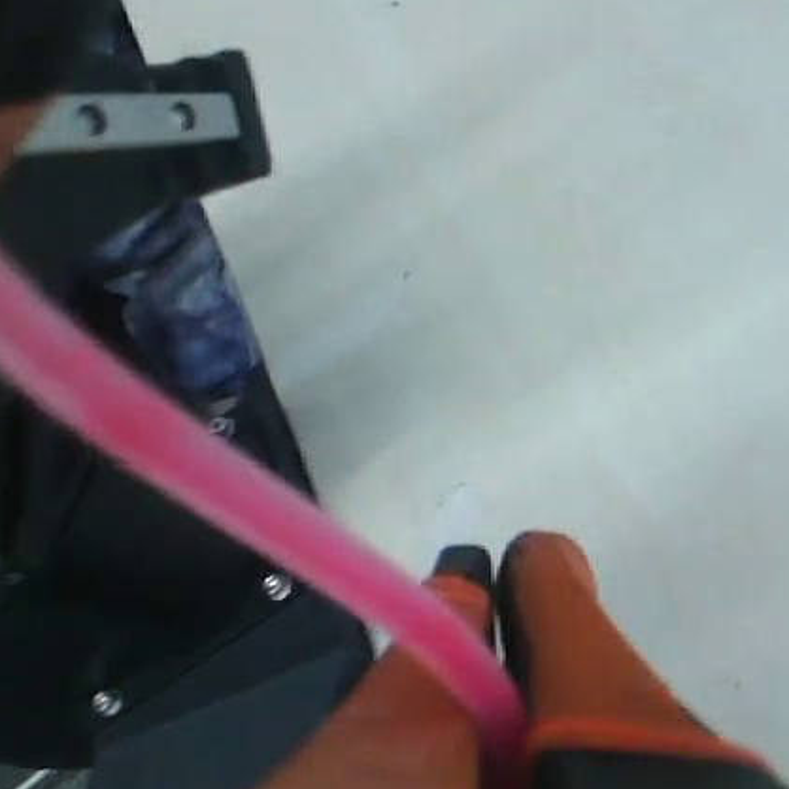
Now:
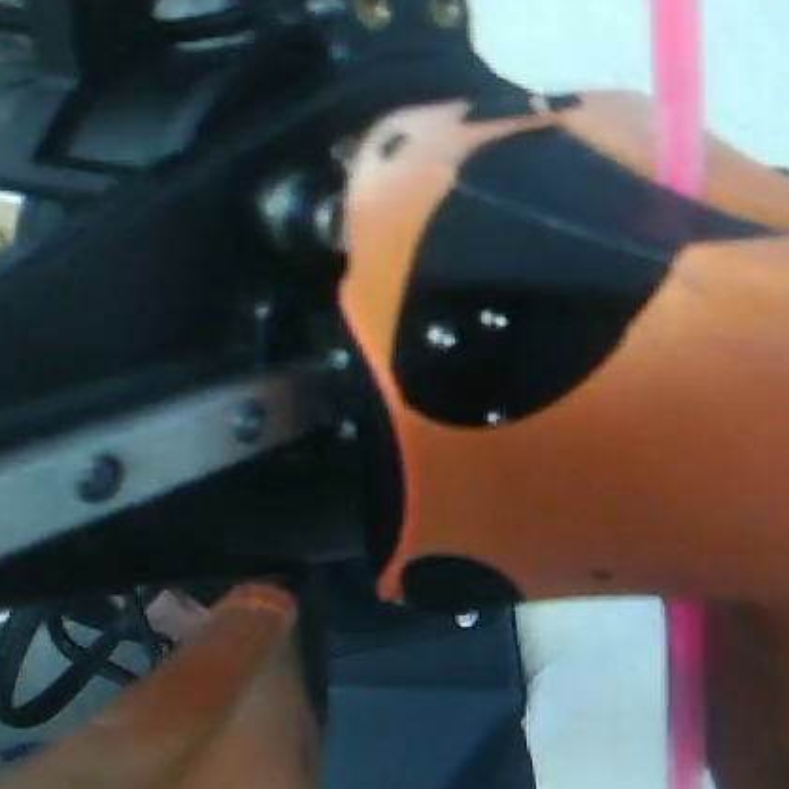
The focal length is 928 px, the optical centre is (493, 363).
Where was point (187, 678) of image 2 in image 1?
on the gripper
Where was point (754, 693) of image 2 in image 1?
on the gripper
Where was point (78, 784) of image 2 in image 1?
on the gripper
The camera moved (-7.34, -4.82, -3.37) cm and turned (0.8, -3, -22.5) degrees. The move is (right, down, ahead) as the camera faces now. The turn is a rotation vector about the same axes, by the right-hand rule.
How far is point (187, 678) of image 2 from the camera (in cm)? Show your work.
Match in image 1: it moves with the camera, so can't triangulate
Depth by eye ≈ 8.5 cm
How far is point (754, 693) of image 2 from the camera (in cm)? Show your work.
Match in image 1: it moves with the camera, so can't triangulate
Depth by eye ≈ 9.1 cm
